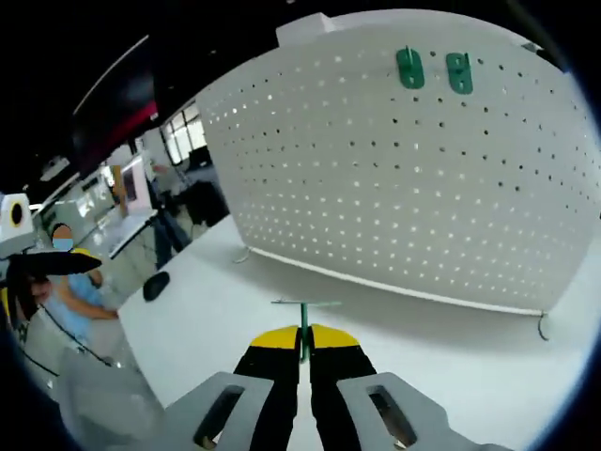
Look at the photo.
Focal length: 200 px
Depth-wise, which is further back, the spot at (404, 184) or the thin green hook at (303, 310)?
The spot at (404, 184)
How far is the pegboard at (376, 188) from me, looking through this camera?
22.6 cm
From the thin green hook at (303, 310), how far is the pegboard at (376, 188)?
16.9 cm
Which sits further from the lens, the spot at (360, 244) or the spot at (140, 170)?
The spot at (140, 170)
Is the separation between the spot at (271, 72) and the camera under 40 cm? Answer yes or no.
Yes
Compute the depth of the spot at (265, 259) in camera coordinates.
43.6 cm
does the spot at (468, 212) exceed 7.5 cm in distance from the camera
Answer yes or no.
Yes
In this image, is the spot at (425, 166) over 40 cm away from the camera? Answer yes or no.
No
